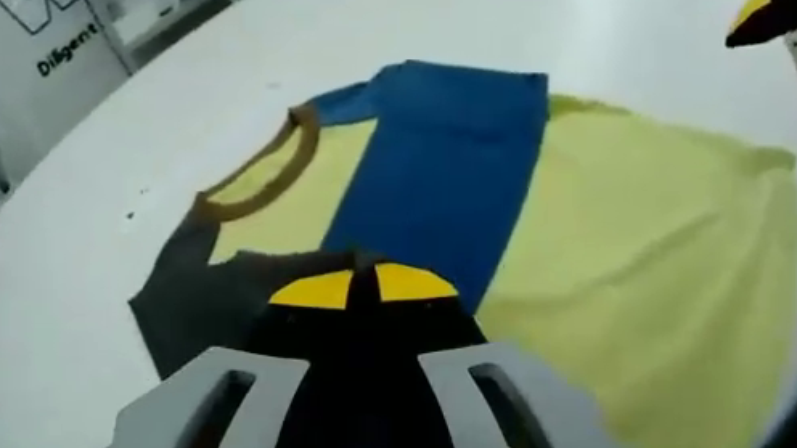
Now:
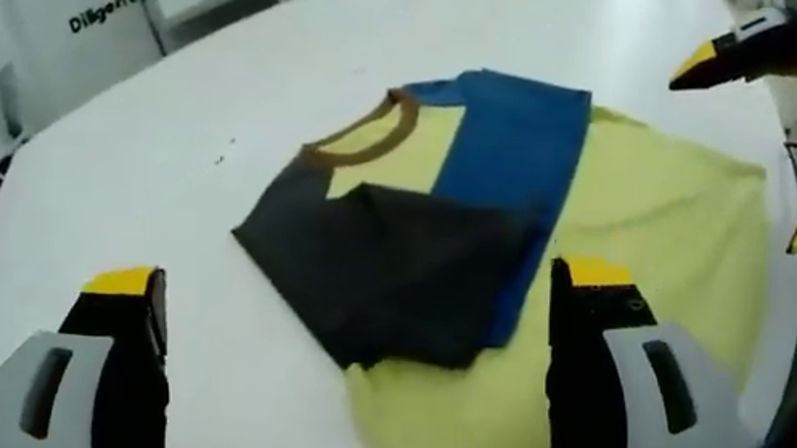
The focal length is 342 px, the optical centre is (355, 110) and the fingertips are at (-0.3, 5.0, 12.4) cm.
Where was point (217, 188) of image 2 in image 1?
[126, 250]
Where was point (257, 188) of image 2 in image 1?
[156, 249]
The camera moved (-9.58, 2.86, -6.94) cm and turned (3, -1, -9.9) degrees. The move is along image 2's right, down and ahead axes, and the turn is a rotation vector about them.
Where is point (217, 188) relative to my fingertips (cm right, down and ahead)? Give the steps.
In image 1: (126, 250)
Lens distortion: too large to triangulate
Depth by eye ≈ 32.1 cm
Right of the camera ≈ -14.0 cm
Down from the camera ≈ 8.0 cm
From the fingertips = (right, down, depth) - fingertips = (-14.0, 8.0, 32.1) - (-0.3, 5.0, 12.4) = (-13.7, 3.0, 19.7) cm
Would the fingertips close on that exact spot? no
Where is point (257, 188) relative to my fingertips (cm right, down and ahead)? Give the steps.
In image 1: (156, 249)
Lens distortion: too large to triangulate
Depth by eye ≈ 31.1 cm
Right of the camera ≈ -9.3 cm
Down from the camera ≈ 7.5 cm
From the fingertips = (right, down, depth) - fingertips = (-9.3, 7.5, 31.1) - (-0.3, 5.0, 12.4) = (-9.0, 2.5, 18.7) cm
Would the fingertips close on that exact spot? no
